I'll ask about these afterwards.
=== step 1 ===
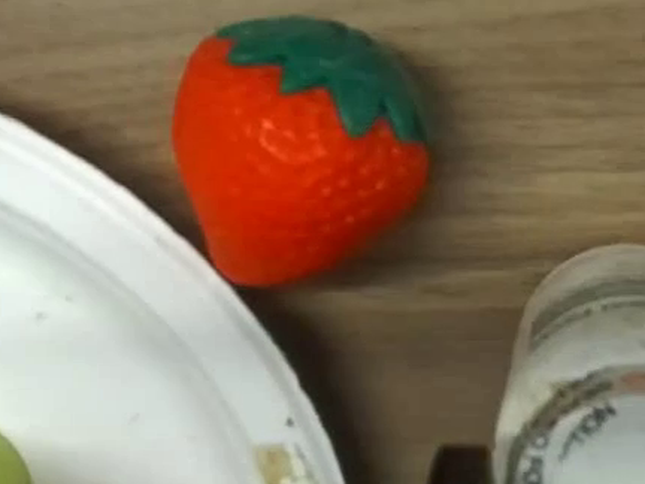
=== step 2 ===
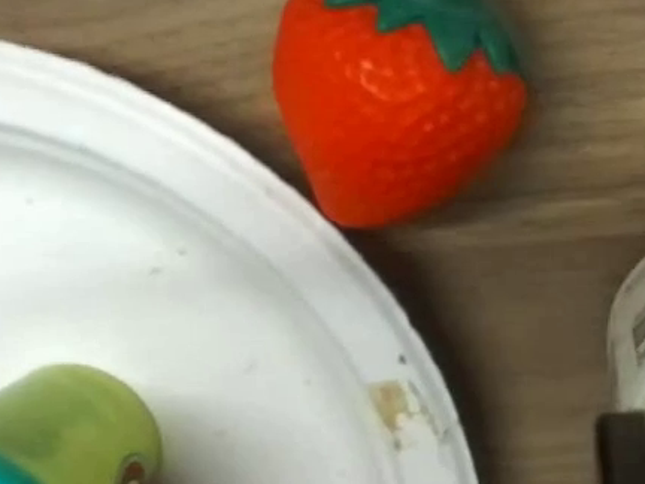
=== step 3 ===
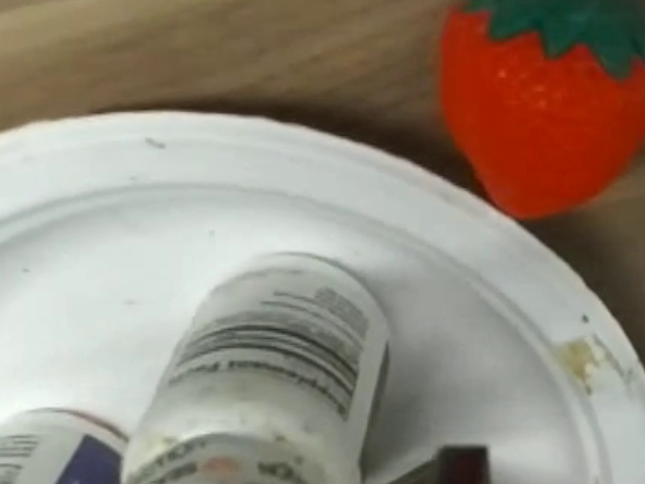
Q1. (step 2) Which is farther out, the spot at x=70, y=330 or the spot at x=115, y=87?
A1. The spot at x=70, y=330 lies farther out.

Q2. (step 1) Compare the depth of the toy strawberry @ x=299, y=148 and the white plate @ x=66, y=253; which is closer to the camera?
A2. It's the toy strawberry.

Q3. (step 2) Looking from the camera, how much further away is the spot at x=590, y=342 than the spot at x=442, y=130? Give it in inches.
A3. 1.8 inches.

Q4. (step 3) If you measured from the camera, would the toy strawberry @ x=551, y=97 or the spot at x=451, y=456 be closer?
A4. It's the spot at x=451, y=456.

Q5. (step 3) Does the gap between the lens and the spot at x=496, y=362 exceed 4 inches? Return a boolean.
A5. true

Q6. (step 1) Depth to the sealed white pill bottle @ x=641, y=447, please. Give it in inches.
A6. 5.7 inches.

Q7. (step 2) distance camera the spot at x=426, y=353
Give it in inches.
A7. The camera is 8.8 inches from the spot at x=426, y=353.

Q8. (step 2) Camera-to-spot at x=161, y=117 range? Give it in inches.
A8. 8.7 inches.

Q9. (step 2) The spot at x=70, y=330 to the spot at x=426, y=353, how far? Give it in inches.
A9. Looks like 3.4 inches.

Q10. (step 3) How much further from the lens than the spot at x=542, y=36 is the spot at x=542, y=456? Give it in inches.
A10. The gap is 3.3 inches.

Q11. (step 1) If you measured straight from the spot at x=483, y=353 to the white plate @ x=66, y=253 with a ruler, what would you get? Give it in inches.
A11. I'd say 3.3 inches.

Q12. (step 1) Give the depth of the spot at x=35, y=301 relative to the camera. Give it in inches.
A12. Estimated at 9.8 inches.

